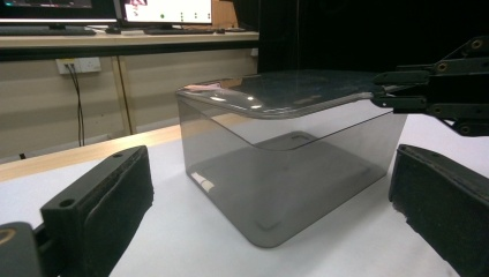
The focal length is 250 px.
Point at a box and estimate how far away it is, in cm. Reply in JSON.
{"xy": [290, 139], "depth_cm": 40.9}
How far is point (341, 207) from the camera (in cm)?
26.6
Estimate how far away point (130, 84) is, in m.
1.38
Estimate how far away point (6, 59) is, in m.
0.76
